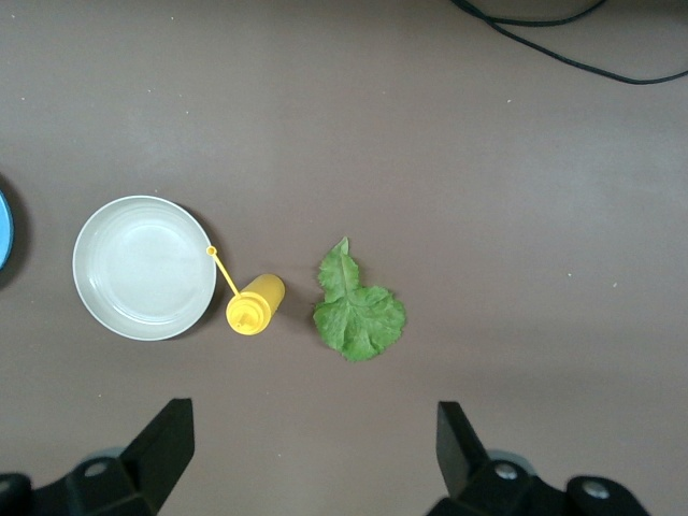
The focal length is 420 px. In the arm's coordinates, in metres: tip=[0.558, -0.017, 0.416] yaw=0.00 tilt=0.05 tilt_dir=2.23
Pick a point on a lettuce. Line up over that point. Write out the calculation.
Lettuce: pixel (358, 312)
Where the gripper would land: (345, 282)
Gap right in the picture ≈ 0.017 m
Gap up in the picture ≈ -0.041 m
Picture right, in the arm's axes = (cos(yaw), sin(yaw)) = (cos(0.00), sin(0.00)) = (1.000, 0.000)
Picture up, in the arm's axes = (-sin(yaw), cos(yaw)) = (0.000, 1.000)
Move = gap right × picture right + gap up × picture up = 0.017 × (1.000, 0.000) + (-0.041) × (0.000, 1.000) = (0.017, -0.041) m
Target = tip + move = (0.558, -0.017) + (0.017, -0.041) = (0.575, -0.058) m
Length of the move = √(0.017² + (-0.041)²) = 0.044 m
Lined up already (within 0.02 m)? 0.044 ≥ 0.02, so no
